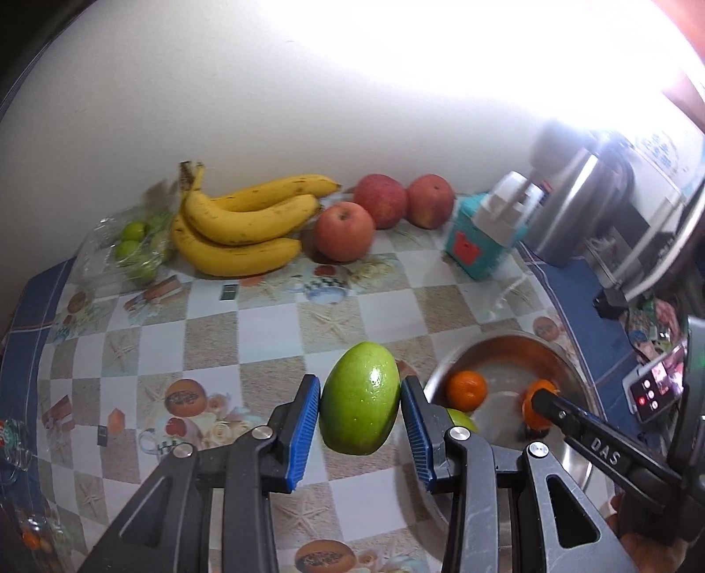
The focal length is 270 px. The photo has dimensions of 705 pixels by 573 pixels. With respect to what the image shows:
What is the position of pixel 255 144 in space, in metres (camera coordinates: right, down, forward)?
(-0.142, -0.232, 0.308)

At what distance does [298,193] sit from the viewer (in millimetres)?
310

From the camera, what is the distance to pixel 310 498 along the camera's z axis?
0.193 m

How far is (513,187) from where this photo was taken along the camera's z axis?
22.5cm

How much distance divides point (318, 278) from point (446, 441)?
262mm

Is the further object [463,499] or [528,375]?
[528,375]

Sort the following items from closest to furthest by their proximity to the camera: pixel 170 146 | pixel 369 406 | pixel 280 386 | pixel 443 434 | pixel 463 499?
pixel 463 499 < pixel 443 434 < pixel 369 406 < pixel 280 386 < pixel 170 146

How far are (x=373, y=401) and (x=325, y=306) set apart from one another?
192 millimetres

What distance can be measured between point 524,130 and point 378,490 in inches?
23.65

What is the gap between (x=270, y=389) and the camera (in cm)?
24.1

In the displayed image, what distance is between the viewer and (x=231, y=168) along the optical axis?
0.323 m

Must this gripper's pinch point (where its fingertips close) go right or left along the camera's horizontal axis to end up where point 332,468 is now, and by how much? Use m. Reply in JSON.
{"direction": "left", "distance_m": 0.021}

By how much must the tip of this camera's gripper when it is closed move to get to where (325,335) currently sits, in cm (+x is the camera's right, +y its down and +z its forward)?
(-3.2, -0.9, 14.5)

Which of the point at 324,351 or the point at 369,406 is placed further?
the point at 324,351

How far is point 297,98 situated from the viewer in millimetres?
275

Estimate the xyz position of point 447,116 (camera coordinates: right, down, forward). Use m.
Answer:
(0.142, -0.305, 0.329)

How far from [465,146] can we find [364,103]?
0.189m

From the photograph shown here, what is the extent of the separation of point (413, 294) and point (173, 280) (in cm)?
30.9

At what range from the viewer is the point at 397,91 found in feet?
0.955

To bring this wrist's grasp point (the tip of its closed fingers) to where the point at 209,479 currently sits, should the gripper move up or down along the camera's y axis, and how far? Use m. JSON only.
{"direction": "down", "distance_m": 0.018}

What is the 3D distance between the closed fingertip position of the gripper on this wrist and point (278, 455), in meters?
0.063

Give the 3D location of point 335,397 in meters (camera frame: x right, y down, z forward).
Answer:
(-0.010, 0.038, 0.113)

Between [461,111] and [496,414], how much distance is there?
43.7cm

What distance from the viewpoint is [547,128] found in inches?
13.77

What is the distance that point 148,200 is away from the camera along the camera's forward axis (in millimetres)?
309

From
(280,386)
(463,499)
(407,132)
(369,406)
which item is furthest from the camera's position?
(407,132)
